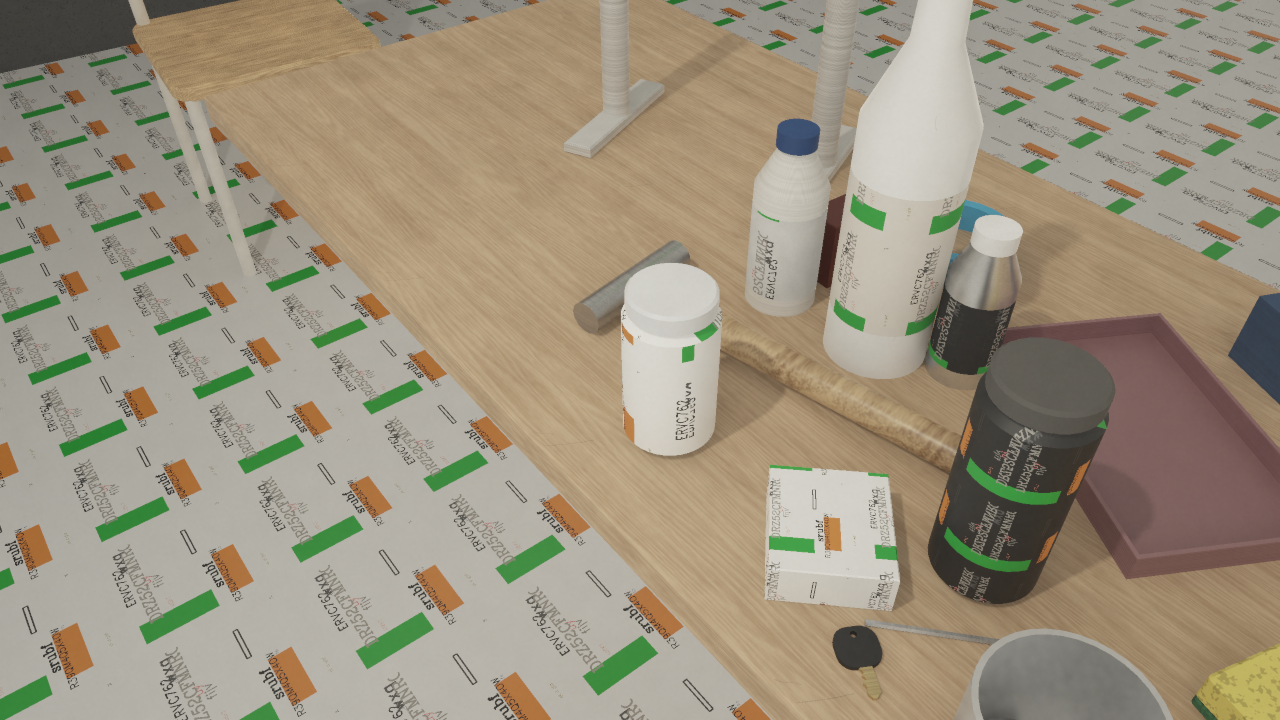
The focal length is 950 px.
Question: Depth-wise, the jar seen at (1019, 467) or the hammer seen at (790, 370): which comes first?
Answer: the jar

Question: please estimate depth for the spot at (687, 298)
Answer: roughly 569 mm

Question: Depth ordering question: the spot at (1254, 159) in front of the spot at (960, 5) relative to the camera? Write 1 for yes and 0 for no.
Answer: 0

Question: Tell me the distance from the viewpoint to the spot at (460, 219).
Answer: roughly 852 mm

